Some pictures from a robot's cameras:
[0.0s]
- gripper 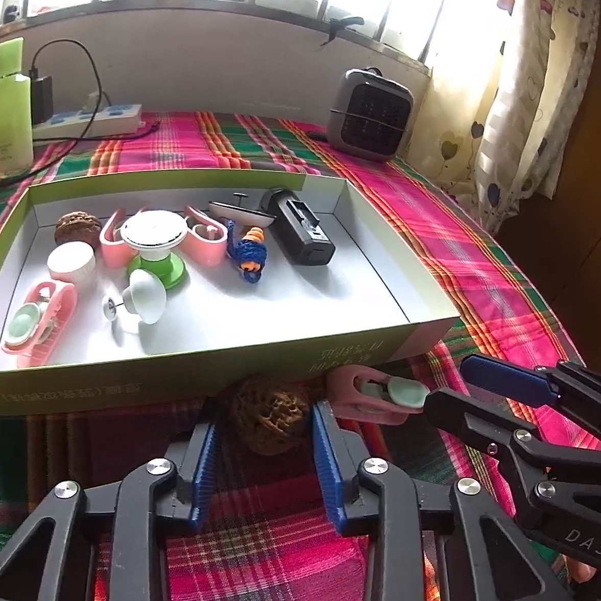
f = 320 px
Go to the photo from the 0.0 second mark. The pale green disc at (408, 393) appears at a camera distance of thirteen centimetres.
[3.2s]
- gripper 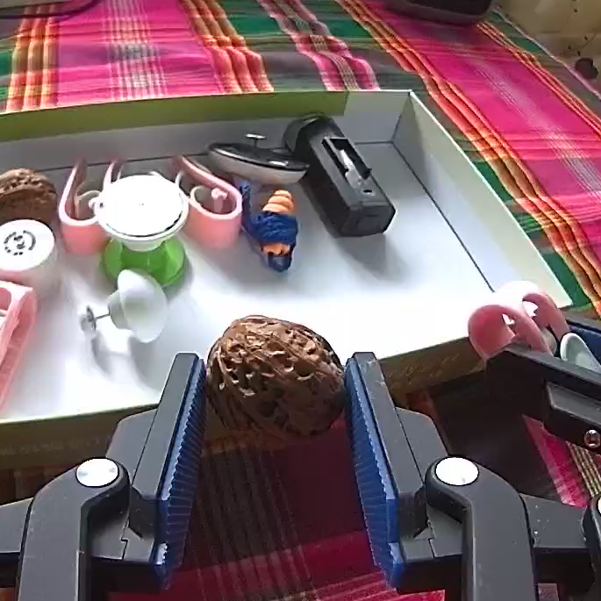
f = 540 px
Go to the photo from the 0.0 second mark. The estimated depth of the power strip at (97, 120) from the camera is twenty-nine centimetres.
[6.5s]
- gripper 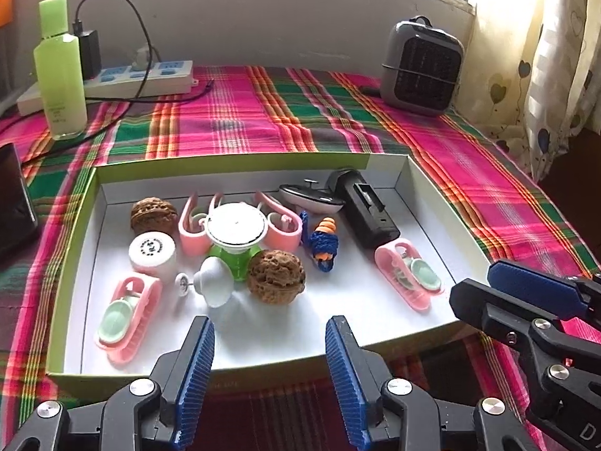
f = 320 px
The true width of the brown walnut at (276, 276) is three centimetres.
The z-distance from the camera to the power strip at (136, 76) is thirty-five centimetres.
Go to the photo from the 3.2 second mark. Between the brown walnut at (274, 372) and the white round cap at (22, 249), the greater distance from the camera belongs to the white round cap.
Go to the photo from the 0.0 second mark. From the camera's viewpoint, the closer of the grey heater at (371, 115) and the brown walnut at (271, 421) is the brown walnut.
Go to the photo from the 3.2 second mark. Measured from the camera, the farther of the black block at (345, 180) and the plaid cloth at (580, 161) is the plaid cloth.
